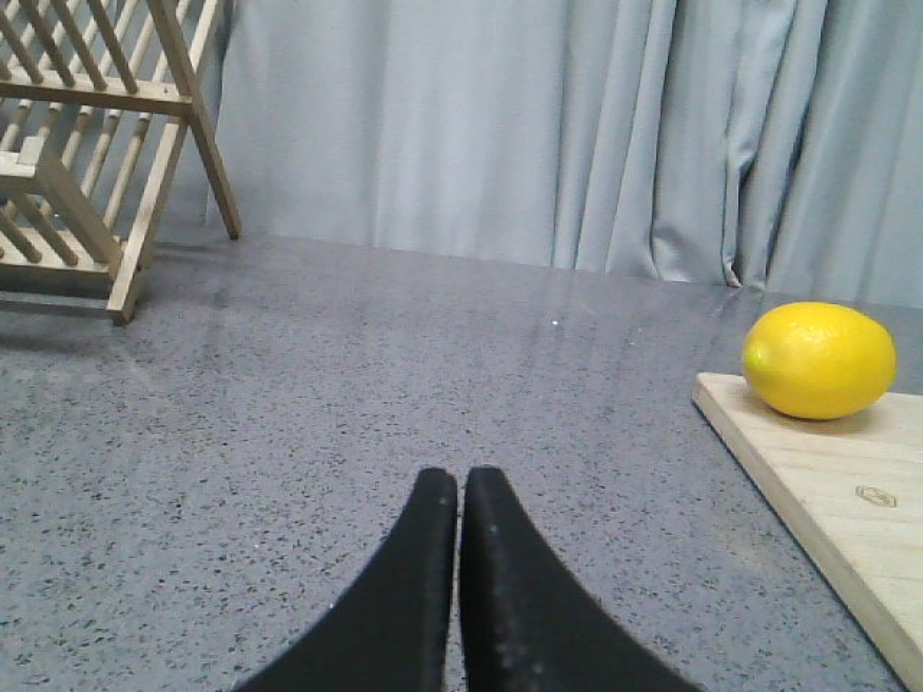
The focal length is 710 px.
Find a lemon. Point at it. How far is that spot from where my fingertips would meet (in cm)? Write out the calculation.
Where the fingertips would meet: at (459, 519), depth ≈ 11.6 cm
Lemon: at (821, 362), depth ≈ 36.9 cm
Forward = object depth − fingertip depth = 36.9 − 11.6 = 25.3 cm
Right of the fingertips ≈ 18.5 cm
Down from the fingertips ≈ -1.0 cm
Straight-line distance = √(forward² + right² + down²) = √(25.3² + 18.5² + (-1.0)²) = 31.4 cm
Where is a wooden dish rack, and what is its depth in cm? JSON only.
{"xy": [91, 137], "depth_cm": 55.5}
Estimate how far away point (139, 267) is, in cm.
48.8
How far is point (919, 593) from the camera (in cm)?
26.1
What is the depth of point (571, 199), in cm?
76.1
